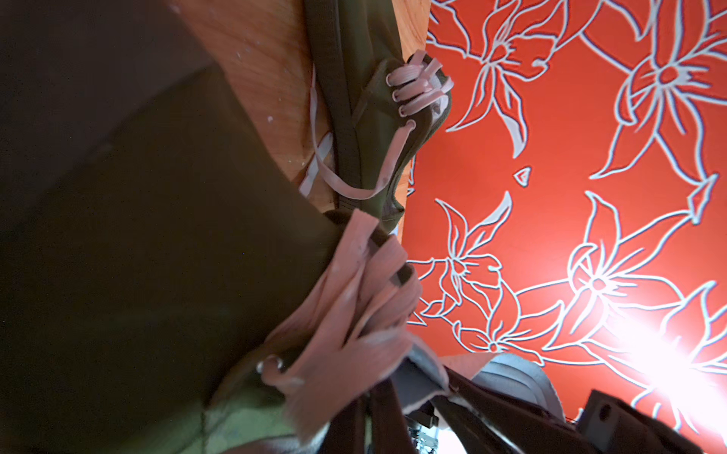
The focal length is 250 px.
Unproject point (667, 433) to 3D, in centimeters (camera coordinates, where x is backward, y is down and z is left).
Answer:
(-13.2, 10.5, -15.6)

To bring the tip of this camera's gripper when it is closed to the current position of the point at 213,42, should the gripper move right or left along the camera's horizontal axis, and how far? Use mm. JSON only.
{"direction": "left", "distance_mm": 76}

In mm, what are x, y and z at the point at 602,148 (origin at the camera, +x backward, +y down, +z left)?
(-537, -141, -494)

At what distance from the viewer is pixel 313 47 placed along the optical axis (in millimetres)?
184

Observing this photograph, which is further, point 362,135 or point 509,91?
point 509,91

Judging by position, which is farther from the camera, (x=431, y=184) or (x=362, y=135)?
(x=431, y=184)

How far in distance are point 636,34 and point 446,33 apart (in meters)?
0.358

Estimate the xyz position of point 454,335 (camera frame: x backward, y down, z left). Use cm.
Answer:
(-73.8, 31.3, -25.2)

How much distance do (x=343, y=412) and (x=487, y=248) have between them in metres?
0.668

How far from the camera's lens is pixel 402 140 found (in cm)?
19.3

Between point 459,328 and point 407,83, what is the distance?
70.1cm

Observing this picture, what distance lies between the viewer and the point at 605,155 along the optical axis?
1.762ft

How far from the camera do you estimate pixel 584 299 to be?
60.2 centimetres

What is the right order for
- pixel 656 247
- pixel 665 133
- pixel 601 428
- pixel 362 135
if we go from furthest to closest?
1. pixel 656 247
2. pixel 665 133
3. pixel 362 135
4. pixel 601 428

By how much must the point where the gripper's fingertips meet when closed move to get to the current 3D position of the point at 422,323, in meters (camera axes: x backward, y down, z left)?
(-0.675, 0.244, -0.164)

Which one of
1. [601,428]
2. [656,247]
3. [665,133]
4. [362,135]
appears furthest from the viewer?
[656,247]

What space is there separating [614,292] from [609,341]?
0.118 meters

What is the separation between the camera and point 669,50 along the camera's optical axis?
474 millimetres

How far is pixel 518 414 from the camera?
0.068 metres

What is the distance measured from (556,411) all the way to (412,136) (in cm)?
25.5

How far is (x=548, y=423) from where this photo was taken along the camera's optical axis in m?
0.062

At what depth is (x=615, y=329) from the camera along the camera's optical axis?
1.942ft

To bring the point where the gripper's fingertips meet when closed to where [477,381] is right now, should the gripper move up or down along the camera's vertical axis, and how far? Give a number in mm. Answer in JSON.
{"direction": "down", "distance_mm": 102}

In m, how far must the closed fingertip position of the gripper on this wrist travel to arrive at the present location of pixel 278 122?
0.153

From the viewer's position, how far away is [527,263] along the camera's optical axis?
0.632m

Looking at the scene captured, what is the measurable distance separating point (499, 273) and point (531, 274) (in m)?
0.070

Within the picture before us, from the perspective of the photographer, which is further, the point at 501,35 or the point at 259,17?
the point at 501,35
